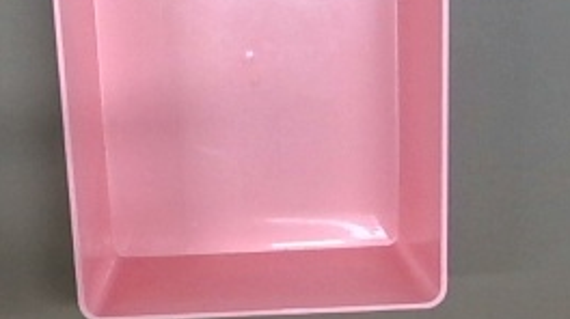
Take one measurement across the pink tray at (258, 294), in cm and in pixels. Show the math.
Real size ≈ 24.4 cm
Edges: (59, 68), (447, 49)
Size in the image = √((447 - 59)² + (68 - 49)²) = 388 px
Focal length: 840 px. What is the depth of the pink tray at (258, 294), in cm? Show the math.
Distance from the camera = focal length × real size / size in the image = 840 × 24.4 / 388 = 52.8 cm
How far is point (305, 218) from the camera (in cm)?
63.7
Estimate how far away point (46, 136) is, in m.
0.63
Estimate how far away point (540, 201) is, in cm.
63.2
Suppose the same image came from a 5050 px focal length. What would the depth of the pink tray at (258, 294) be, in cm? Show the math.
Distance from the camera = focal length × real size / size in the image = 5050 × 24.4 / 388 = 317.6 cm
